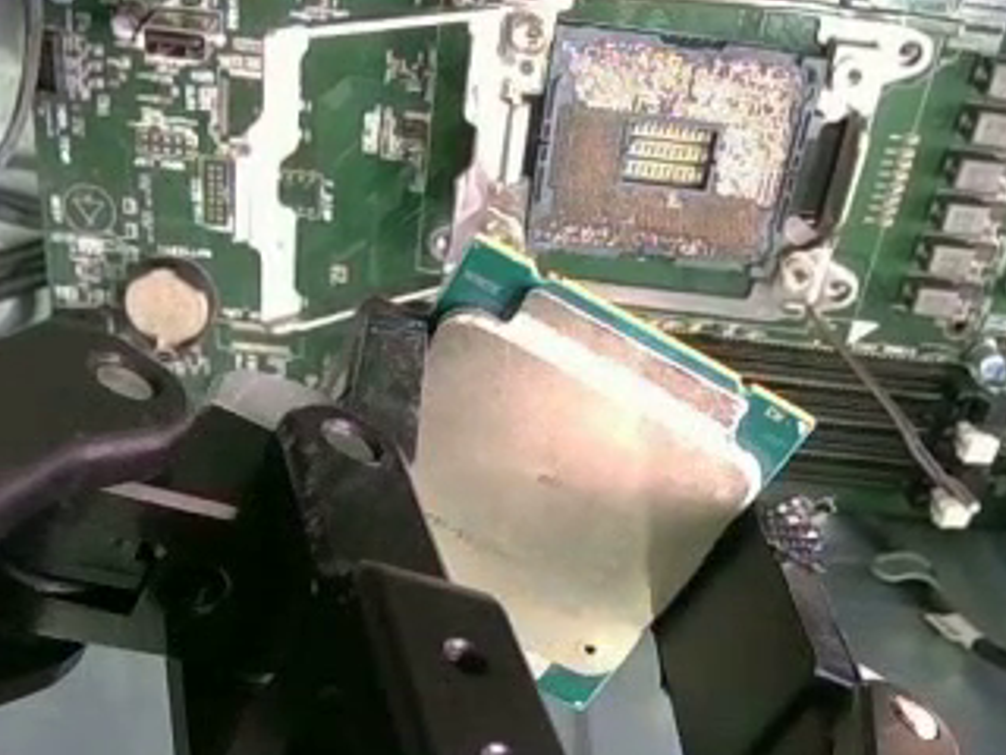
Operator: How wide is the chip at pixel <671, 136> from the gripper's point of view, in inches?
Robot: about 2.2 inches
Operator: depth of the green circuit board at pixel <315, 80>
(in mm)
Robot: about 274 millimeters
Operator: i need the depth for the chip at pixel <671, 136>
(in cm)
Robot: about 27.6 centimeters
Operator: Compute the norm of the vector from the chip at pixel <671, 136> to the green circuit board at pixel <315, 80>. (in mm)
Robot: about 80 millimeters
